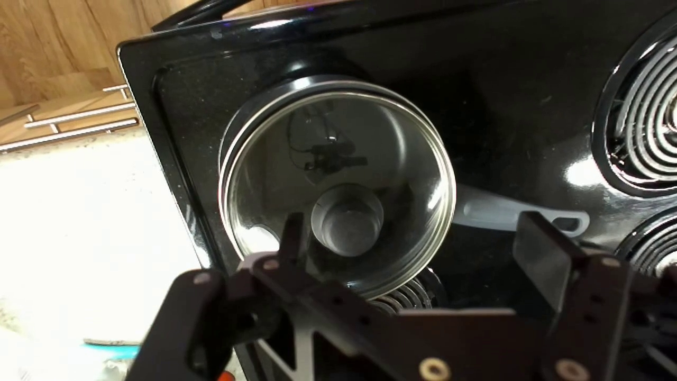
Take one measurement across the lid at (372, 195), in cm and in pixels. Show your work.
Actual size: about 18.8 cm
Endpoints: (238, 151), (450, 221)
Size in pixels = sqrt((450 - 238)^2 + (221 - 151)^2) = 223 px
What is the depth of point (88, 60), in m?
1.133
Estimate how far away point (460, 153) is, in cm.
43.6
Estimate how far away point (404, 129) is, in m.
0.369
